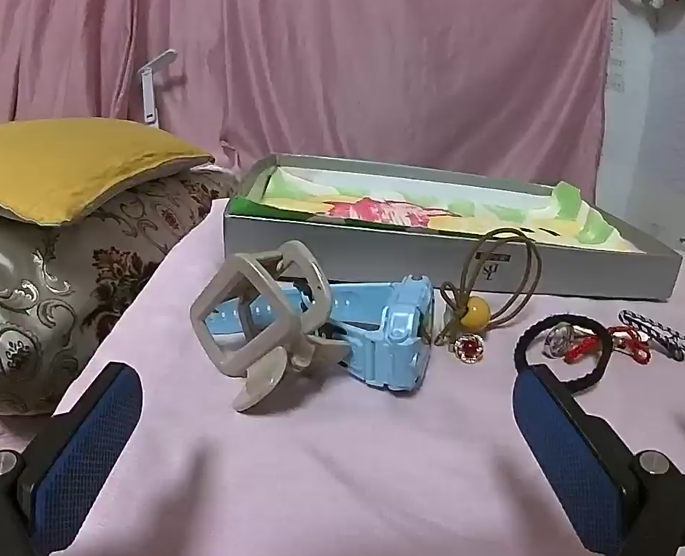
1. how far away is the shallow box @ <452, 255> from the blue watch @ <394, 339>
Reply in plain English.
The straight-line distance between the blue watch @ <394, 339> and the shallow box @ <452, 255> is 11.1 centimeters.
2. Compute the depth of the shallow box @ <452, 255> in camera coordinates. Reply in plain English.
The shallow box @ <452, 255> appears at a camera distance of 26.4 centimeters.
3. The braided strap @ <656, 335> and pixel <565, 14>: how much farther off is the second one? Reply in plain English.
How much farther pixel <565, 14> is than the braided strap @ <656, 335> from the camera: 92.5 centimeters.
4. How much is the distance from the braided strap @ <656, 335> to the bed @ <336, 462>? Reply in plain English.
The braided strap @ <656, 335> and the bed @ <336, 462> sit about 21.1 centimeters from each other.
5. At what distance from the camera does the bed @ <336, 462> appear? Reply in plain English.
The camera sees the bed @ <336, 462> at a depth of 14.8 centimeters.
